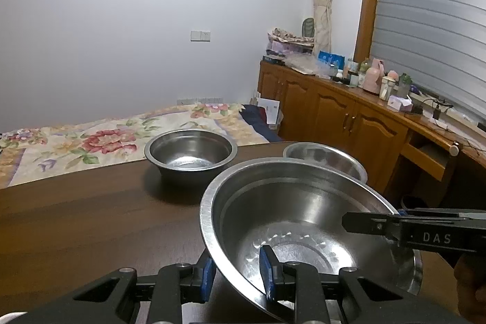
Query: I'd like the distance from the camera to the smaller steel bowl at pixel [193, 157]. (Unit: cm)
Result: 40.4 centimetres
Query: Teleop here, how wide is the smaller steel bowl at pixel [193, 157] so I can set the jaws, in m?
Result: 0.118 metres
